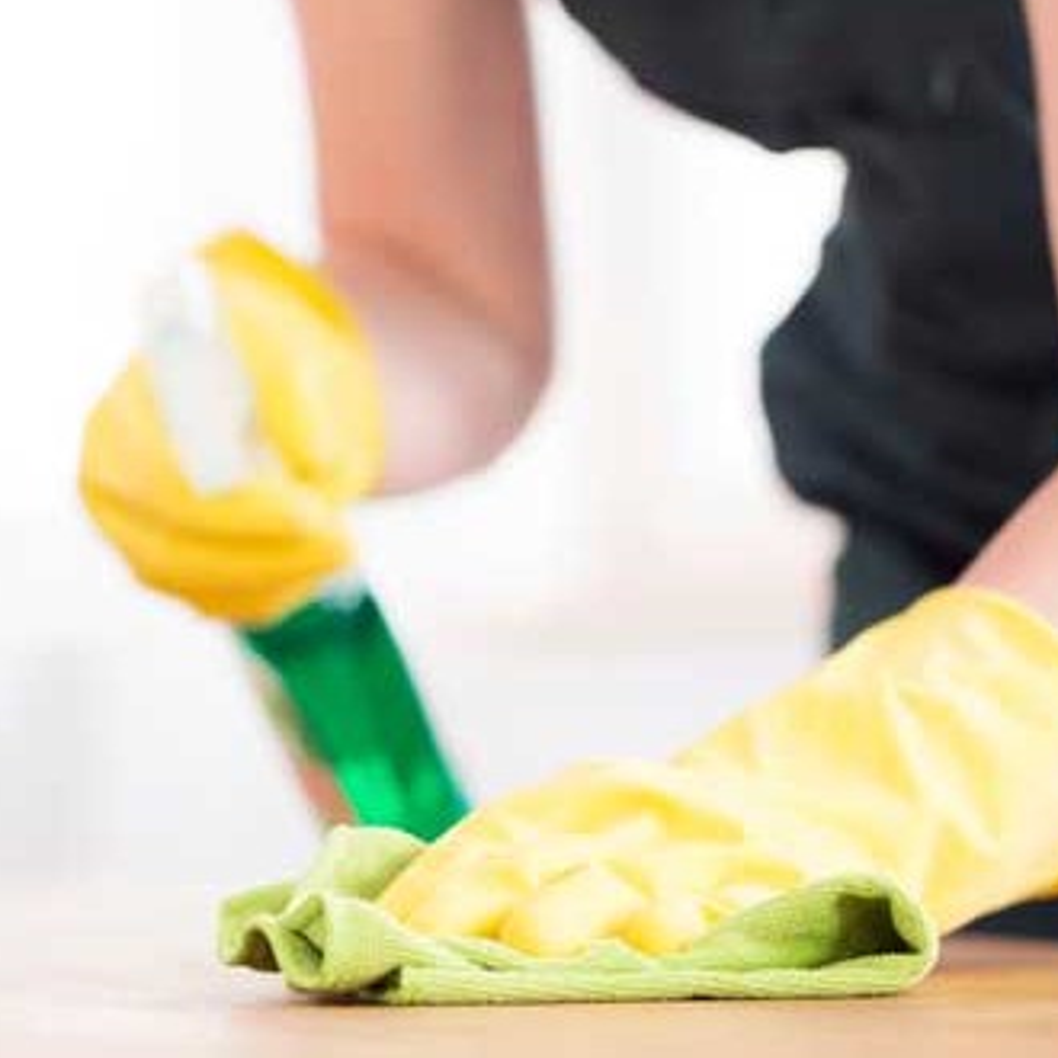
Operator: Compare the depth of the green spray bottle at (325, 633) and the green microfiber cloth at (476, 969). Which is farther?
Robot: The green spray bottle
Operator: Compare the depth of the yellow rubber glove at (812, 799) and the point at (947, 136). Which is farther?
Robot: The point at (947, 136)
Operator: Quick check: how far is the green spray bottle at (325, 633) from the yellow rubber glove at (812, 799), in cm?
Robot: ~29.5 cm
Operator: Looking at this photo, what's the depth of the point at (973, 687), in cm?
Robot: ~174.6 cm
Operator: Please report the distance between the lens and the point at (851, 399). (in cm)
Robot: ~242.4 cm
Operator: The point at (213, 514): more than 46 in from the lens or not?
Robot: Yes
